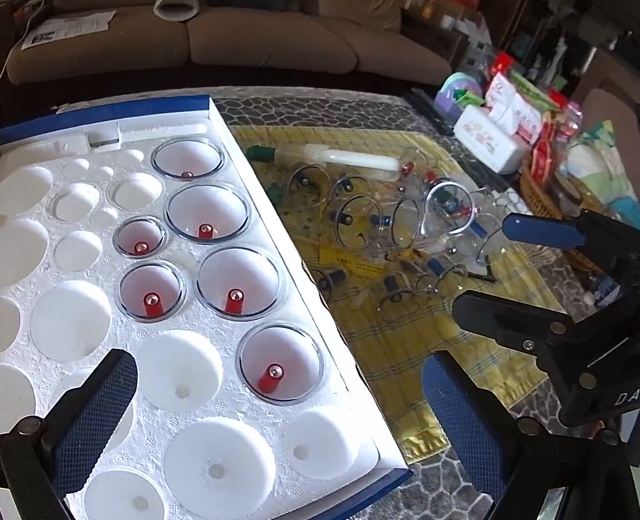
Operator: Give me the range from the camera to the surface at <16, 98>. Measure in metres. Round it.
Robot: Close to 0.68 m.
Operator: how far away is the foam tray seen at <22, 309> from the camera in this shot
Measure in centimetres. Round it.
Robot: 17 cm.
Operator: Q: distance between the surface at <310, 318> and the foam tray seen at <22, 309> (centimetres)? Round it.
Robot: Approximately 21 cm.
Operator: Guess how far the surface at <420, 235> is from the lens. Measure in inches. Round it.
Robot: Roughly 18 in from the viewpoint.
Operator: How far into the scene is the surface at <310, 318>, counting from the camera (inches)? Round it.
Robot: It's 9 in away.
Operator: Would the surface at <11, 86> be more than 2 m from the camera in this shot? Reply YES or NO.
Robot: NO
